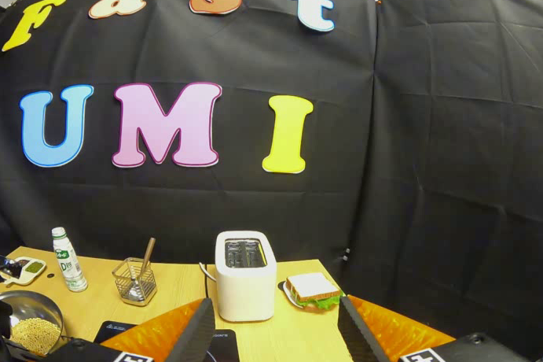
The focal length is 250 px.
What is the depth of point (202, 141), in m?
0.87
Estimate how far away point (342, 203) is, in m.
1.12
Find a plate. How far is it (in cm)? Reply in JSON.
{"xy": [288, 295], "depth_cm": 58.6}
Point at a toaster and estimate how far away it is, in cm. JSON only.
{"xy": [244, 286], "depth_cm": 45.5}
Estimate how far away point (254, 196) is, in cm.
97.4
